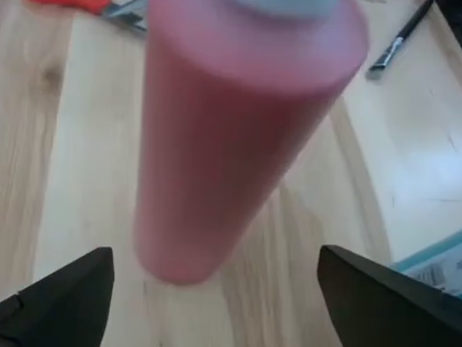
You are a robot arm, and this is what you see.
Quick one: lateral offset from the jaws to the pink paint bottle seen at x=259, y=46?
4 mm to the right, more or less.

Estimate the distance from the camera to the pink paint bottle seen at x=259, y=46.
The depth is 71 mm.

